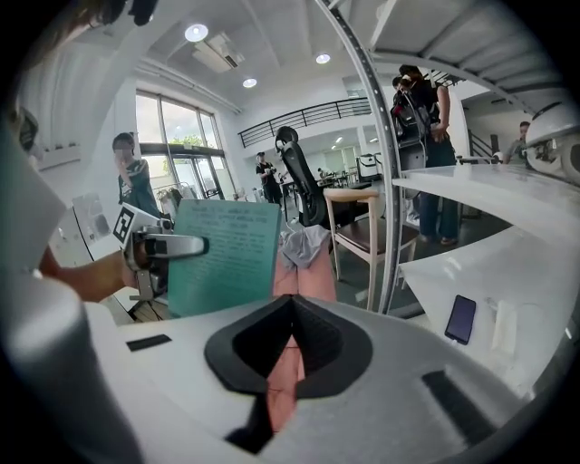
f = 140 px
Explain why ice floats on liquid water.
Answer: Ice floats because water expands as it freezes, making ice less dense than liquid water.
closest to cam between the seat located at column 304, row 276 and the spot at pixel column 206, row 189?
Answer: seat located at column 304, row 276
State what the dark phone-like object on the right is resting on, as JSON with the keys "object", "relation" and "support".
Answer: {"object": "phone", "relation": "on", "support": "white shelf"}
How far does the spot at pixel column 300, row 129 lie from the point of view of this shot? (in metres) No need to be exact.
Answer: 4.9
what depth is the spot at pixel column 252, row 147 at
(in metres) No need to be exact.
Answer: 5.5
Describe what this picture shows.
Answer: A fisheye view of a bright, high-ceilinged room shows a gripper near a green printed sheet or book, with a wooden chair, white shelves and several people around.
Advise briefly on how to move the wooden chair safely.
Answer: Grip its frame firmly and lift, don't drag.
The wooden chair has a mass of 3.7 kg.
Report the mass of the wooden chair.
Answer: The wooden chair has a mass of 3.7 kg.
